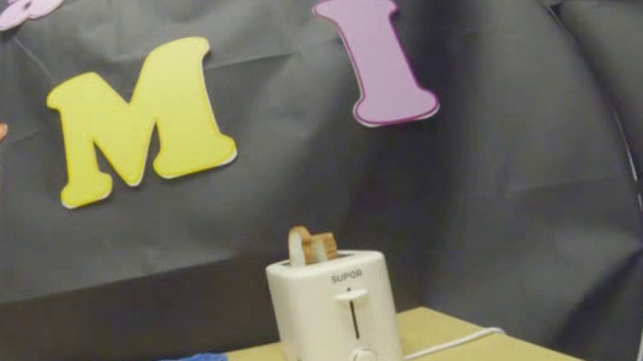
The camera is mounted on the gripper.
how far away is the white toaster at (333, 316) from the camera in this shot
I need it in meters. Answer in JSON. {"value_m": 0.391}
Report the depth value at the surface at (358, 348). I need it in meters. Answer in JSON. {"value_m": 0.386}
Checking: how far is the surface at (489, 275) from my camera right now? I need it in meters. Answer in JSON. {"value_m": 0.641}
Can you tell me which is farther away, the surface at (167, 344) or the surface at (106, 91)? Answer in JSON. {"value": "surface at (106, 91)"}
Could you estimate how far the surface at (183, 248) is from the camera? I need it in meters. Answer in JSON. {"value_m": 0.622}
